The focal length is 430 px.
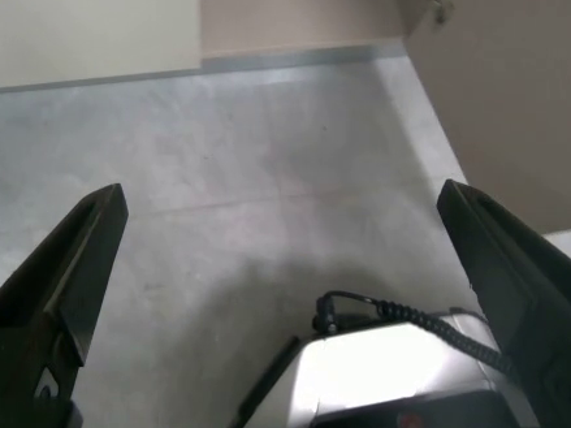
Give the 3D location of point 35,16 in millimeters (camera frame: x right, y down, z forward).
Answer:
(-323, -255, 516)

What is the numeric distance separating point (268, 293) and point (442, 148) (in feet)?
1.545

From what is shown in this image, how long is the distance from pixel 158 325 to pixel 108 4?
1.677 ft

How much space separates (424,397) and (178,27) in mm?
599

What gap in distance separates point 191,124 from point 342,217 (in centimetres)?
34.5

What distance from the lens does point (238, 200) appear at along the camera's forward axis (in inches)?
31.55

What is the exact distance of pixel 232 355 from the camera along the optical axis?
74.1cm

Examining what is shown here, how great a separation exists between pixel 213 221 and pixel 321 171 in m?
0.235

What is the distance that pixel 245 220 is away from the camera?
0.796 m

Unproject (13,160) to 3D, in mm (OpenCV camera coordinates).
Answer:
(-502, -99, 737)

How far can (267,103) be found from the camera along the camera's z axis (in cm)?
84.7

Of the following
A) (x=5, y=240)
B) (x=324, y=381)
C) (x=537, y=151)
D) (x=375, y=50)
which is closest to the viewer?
(x=324, y=381)

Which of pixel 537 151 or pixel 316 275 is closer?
pixel 537 151

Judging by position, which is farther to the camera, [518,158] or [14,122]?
[14,122]

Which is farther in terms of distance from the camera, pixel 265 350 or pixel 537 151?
pixel 265 350

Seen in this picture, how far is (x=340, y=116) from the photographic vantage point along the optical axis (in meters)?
0.873

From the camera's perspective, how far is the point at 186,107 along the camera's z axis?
2.671ft

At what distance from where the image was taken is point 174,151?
79.6 cm

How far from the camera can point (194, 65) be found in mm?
708

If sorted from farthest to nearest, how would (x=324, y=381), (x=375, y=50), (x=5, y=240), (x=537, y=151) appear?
1. (x=375, y=50)
2. (x=5, y=240)
3. (x=537, y=151)
4. (x=324, y=381)

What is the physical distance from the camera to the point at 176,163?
0.793m

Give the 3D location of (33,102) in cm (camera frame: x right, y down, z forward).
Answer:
(-48.0, -21.3, 76.1)

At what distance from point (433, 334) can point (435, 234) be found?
34.6 cm
